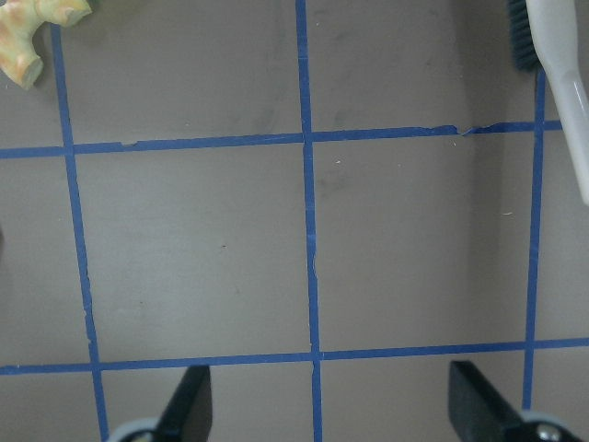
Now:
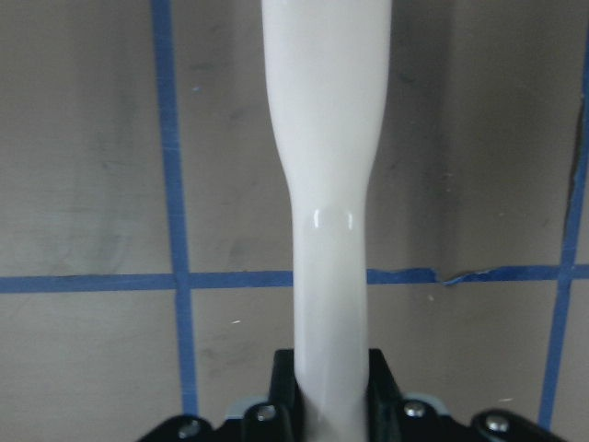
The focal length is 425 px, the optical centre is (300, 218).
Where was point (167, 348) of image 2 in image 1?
[298, 180]
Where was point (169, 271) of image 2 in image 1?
[300, 131]
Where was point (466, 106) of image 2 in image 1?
[468, 25]
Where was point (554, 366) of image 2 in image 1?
[538, 190]
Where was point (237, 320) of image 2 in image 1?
[339, 161]
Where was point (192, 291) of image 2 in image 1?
[313, 143]
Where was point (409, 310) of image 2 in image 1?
[442, 153]
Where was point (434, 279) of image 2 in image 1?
[456, 132]
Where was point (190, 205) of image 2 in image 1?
[312, 91]
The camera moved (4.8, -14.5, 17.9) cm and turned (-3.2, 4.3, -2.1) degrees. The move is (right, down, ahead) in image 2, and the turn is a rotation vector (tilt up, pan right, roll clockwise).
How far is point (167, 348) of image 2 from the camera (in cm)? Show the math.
Same point in image 1: (298, 180)
Lens distortion: small
Without the rotation = (298, 180) rotated by (3.2, -4.3, 2.1) degrees = (268, 155)
Parallax in y = 155 - 348 = -193 px
Pixels from centre = 155 - 218 = -63 px
Depth = (focal length * move down - pixels from centre * move ahead) / parallax = (425 * (-14.5) - (-63) * 17.9) / (-193) = (-6162.5 - (-1127.7)) / (-193) = -5034.8 / (-193) = 26.1 cm
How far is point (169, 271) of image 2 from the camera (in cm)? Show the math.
Same point in image 1: (300, 131)
Lens distortion: small
Without the rotation = (300, 131) rotated by (3.2, -4.3, 2.1) degrees = (272, 105)
Parallax in y = 105 - 271 = -166 px
Pixels from centre = 105 - 218 = -113 px
Depth = (focal length * move down - pixels from centre * move ahead) / parallax = (425 * (-14.5) - (-113) * 17.9) / (-166) = (-6162.5 - (-2022.7)) / (-166) = -4139.8 / (-166) = 24.9 cm
